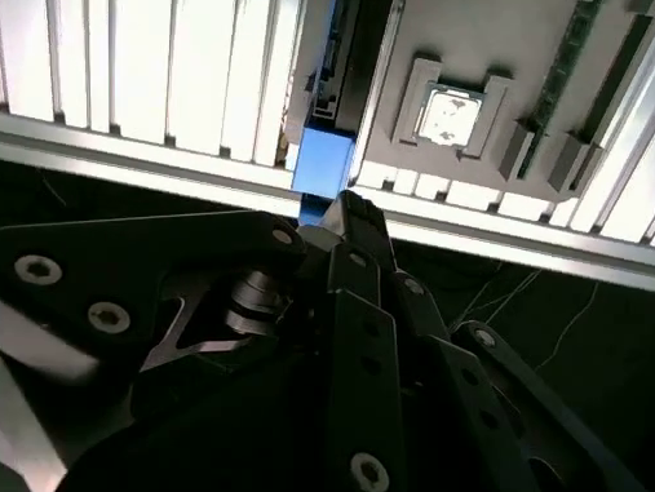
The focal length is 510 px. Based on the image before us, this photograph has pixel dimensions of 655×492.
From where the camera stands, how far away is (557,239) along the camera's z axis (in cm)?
39.2

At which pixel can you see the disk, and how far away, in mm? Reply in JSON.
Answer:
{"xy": [322, 165], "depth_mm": 200}

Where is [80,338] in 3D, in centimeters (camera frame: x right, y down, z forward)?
(-3.3, 1.2, 6.7)

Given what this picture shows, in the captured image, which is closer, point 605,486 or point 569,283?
point 605,486

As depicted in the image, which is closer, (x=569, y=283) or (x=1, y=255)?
(x=1, y=255)

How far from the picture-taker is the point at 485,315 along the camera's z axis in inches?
57.48

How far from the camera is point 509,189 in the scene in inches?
14.26

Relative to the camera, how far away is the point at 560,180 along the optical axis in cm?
34.0

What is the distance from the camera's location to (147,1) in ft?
1.043

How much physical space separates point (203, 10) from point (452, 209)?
0.217 metres

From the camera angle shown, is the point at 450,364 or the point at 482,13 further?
the point at 482,13

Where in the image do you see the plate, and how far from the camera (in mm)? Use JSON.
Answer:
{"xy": [482, 3], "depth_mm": 305}

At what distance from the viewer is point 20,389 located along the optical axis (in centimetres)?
6.9

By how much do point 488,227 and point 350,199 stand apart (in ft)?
0.840

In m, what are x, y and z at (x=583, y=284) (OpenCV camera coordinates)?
(0.698, 0.106, 1.406)

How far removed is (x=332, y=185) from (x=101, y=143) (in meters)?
0.235

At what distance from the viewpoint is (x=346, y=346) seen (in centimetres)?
8.6

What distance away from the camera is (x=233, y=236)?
10.6 cm

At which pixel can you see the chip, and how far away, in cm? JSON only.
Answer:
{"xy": [450, 114], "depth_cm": 32.6}

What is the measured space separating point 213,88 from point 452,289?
1174mm
